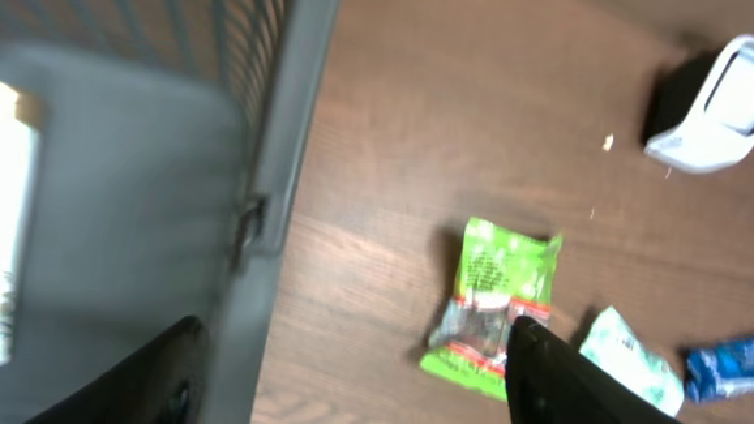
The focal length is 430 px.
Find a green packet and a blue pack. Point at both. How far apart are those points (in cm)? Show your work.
Green packet: pixel (508, 261), depth ~ 39.3 cm
Blue pack: pixel (728, 365), depth ~ 46.6 cm
Offset in the image plane ~ 30.2 cm
Depth offset = 46.6 - 39.3 = 7.3 cm
Straight-line distance = sqrt(offset in the image plane**2 + depth offset**2) = sqrt(30.2**2 + 7.3**2) = 31.1 cm
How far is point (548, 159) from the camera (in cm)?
47.7
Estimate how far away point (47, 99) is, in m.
0.35
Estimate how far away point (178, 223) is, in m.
0.37
